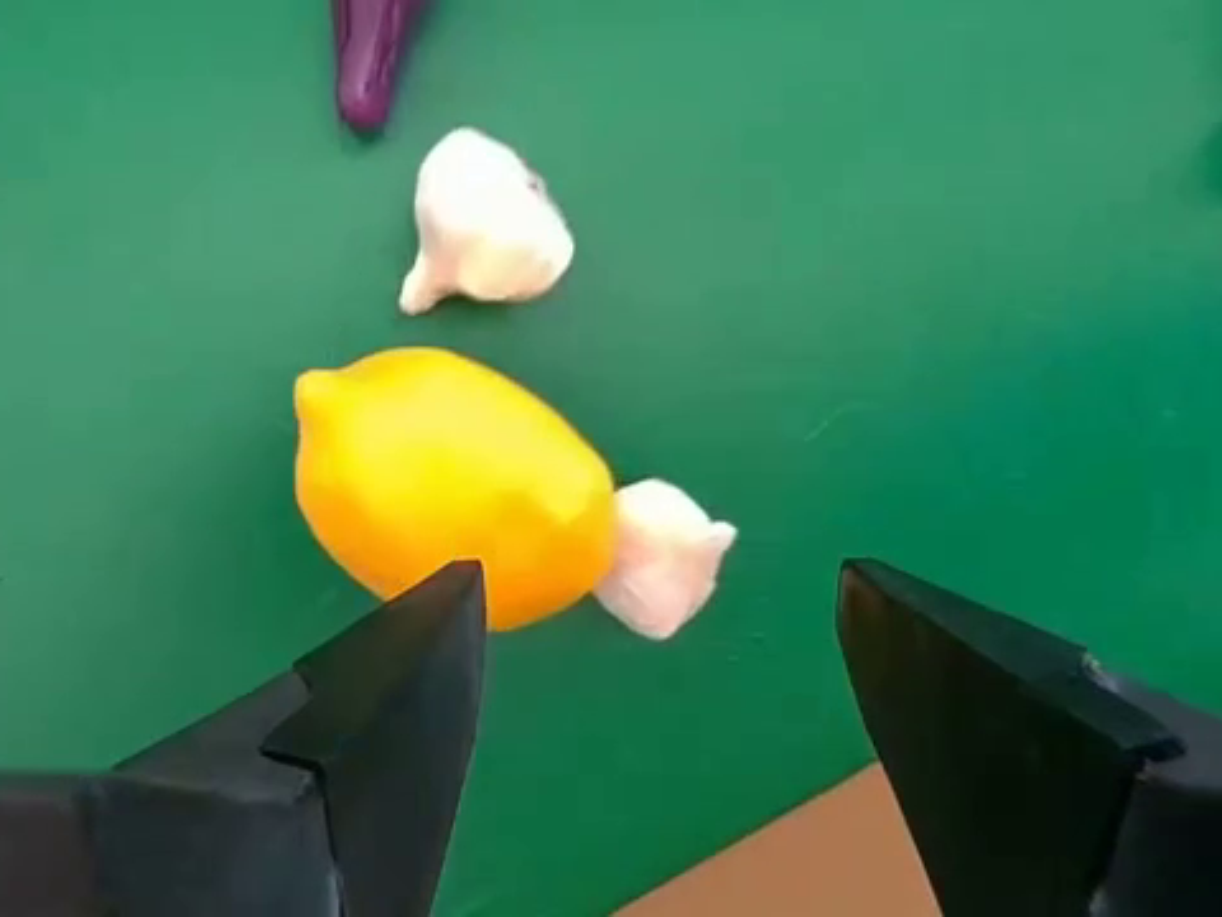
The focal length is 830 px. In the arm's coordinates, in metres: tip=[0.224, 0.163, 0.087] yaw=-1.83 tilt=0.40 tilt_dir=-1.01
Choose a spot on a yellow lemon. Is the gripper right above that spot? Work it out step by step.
Yellow lemon: at (451, 485)
Going straight down, the gripper lands at: (565, 551)
Error right in the picture ≈ -0.021 m
Error up in the picture ≈ 0.013 m
Picture right, in the arm's axes = (cos(yaw), sin(yaw)) = (cos(-1.83), sin(-1.83)) = (-0.256, -0.967)
Picture up, in the arm's axes = (-sin(yaw), cos(yaw)) = (0.967, -0.256)
Move = error right × picture right + error up × picture up = -0.021 × (-0.256, -0.967) + 0.013 × (0.967, -0.256) = (0.018, 0.017) m
New position = tip + move = (0.224, 0.163) + (0.018, 0.017) = (0.242, 0.180) m
Length of the move = √(0.018² + 0.017²) = 0.025 m
Lined up (within 0.02 m)? 0.025 ≥ 0.02, so no
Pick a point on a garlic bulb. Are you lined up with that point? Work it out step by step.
Garlic bulb: at (660, 554)
Going straight down, the gripper lands at: (565, 551)
Error right in the picture ≈ 0.027 m
Error up in the picture ≈ -0.005 m
Picture right, in the arm's axes = (cos(yaw), sin(yaw)) = (cos(-1.83), sin(-1.83)) = (-0.256, -0.967)
Picture up, in the arm's axes = (-sin(yaw), cos(yaw)) = (0.967, -0.256)
Move = error right × picture right + error up × picture up = 0.027 × (-0.256, -0.967) + (-0.005) × (0.967, -0.256) = (-0.012, -0.025) m
New position = tip + move = (0.224, 0.163) + (-0.012, -0.025) = (0.212, 0.138) m
Length of the move = √((-0.012)² + (-0.025)²) = 0.028 m
Lined up (within 0.02 m)? 0.028 ≥ 0.02, so no
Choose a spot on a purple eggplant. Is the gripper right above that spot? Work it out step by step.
Purple eggplant: at (370, 59)
Going straight down, the gripper lands at: (565, 551)
Error right in the picture ≈ -0.034 m
Error up in the picture ≈ 0.100 m
Picture right, in the arm's axes = (cos(yaw), sin(yaw)) = (cos(-1.83), sin(-1.83)) = (-0.256, -0.967)
Picture up, in the arm's axes = (-sin(yaw), cos(yaw)) = (0.967, -0.256)
Move = error right × picture right + error up × picture up = -0.034 × (-0.256, -0.967) + 0.100 × (0.967, -0.256) = (0.105, 0.007) m
New position = tip + move = (0.224, 0.163) + (0.105, 0.007) = (0.329, 0.170) m
Length of the move = √(0.105² + 0.007²) = 0.105 m
Lined up (within 0.02 m)? 0.105 ≥ 0.02, so no
